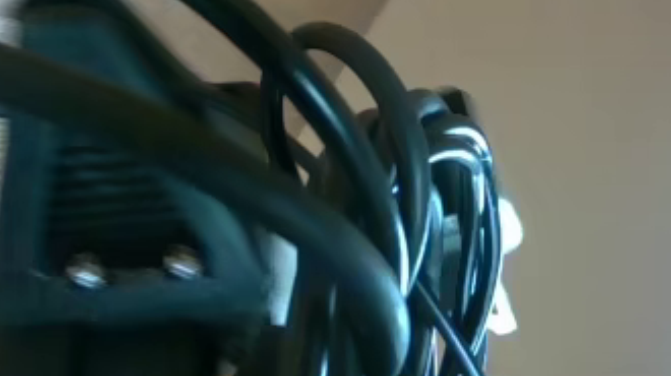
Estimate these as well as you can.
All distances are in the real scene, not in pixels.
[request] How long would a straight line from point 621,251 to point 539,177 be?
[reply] Roughly 5.0 inches.
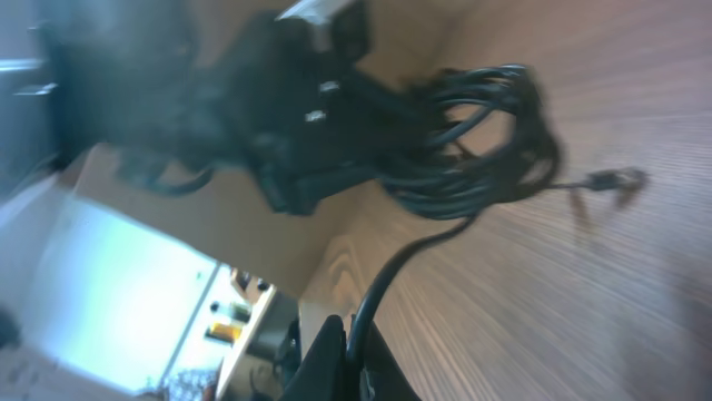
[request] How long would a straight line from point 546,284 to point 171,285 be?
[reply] Roughly 99.1 inches.
